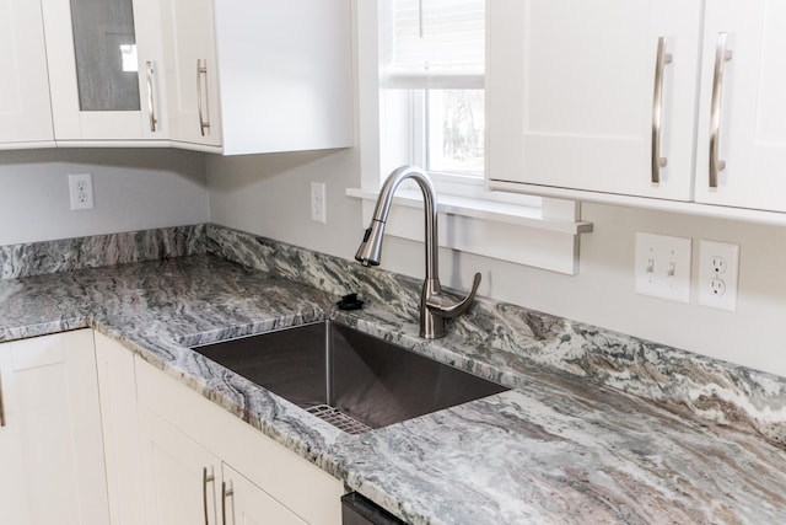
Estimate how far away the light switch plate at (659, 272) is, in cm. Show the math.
Endpoints: (664, 235), (664, 299)
Actual span ≈ 11.0 cm
Apparent span = 299 − 235 = 64 px
Focal length ≈ 870 px
Depth = focal length × actual span ÷ apparent span = 870 × 11.0 ÷ 64 = 149.5 cm
